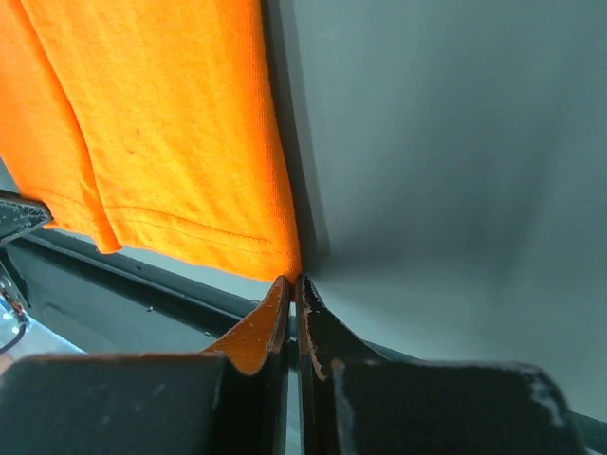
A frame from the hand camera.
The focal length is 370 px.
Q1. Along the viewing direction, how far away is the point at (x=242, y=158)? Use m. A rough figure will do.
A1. Maybe 0.13 metres.

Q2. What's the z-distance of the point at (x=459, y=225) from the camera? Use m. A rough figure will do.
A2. About 0.11 metres.

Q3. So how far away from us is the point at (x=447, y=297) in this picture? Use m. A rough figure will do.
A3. 0.12 metres.

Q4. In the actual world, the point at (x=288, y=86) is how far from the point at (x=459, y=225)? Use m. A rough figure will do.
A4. They're about 0.07 metres apart.

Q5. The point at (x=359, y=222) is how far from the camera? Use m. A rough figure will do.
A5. I'd say 0.12 metres.

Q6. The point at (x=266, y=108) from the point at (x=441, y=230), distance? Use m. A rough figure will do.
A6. Somewhere around 0.07 metres.

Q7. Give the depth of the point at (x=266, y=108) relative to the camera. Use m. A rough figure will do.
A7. It's roughly 0.12 metres from the lens.

